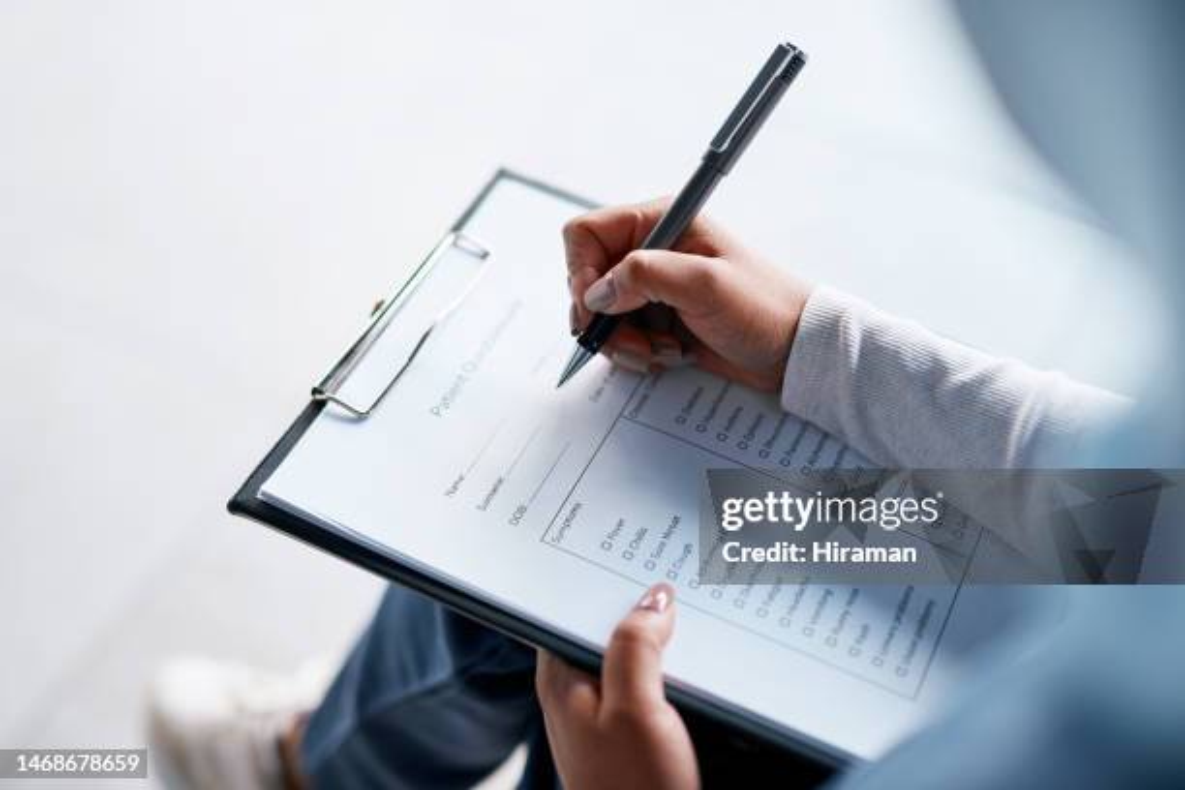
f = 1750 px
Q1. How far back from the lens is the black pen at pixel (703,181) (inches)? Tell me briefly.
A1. The depth of the black pen at pixel (703,181) is 24.3 inches.

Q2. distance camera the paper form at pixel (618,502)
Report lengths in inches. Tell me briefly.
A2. The paper form at pixel (618,502) sits 23.7 inches from the camera.

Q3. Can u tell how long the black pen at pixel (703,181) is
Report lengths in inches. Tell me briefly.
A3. The longest visible dimension of the black pen at pixel (703,181) is 5.7 inches.

